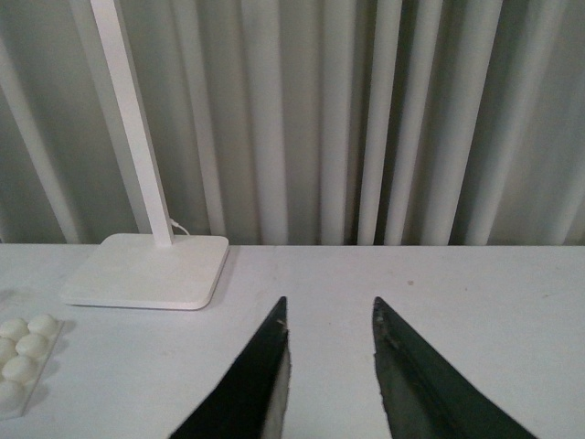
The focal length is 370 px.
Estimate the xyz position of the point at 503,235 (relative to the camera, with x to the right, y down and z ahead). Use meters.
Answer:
(0.360, 0.020, 0.619)

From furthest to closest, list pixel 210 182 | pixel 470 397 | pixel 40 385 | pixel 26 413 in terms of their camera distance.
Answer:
pixel 210 182, pixel 40 385, pixel 26 413, pixel 470 397

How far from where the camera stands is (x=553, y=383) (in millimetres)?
369

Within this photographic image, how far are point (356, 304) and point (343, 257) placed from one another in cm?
11.0

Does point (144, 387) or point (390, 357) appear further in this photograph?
point (144, 387)

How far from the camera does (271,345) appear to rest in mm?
78

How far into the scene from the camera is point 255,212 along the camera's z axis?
624 millimetres

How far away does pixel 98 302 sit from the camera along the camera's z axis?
0.464 meters

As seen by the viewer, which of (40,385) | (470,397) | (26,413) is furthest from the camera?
(40,385)

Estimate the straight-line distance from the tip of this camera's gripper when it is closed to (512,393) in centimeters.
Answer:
36.6

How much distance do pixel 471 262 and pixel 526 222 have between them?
14.6 centimetres

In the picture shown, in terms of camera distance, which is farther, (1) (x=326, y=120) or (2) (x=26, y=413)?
(1) (x=326, y=120)

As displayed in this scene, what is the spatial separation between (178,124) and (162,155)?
60 mm

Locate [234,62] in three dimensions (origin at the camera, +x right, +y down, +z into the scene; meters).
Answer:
(-0.081, -0.225, 0.506)

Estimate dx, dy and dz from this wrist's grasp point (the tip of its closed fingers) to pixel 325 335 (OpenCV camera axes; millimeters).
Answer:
(31, 108, 328)

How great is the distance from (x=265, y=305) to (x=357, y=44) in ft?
1.196

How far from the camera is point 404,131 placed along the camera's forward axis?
0.514 meters

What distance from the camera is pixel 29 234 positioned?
681 mm

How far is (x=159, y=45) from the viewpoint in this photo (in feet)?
1.649

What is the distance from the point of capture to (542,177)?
56.5cm

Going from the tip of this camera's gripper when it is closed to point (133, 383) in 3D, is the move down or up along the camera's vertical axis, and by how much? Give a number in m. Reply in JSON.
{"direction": "down", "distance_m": 0.144}

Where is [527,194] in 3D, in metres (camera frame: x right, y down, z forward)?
(0.378, -0.048, 0.581)

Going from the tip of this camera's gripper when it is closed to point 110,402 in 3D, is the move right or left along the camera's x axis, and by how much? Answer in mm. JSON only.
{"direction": "left", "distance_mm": 189}

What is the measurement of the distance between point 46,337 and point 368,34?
1.785 ft

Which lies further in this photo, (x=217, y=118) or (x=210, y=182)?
(x=210, y=182)

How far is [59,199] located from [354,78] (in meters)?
0.519

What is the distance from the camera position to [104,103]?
1.757 feet
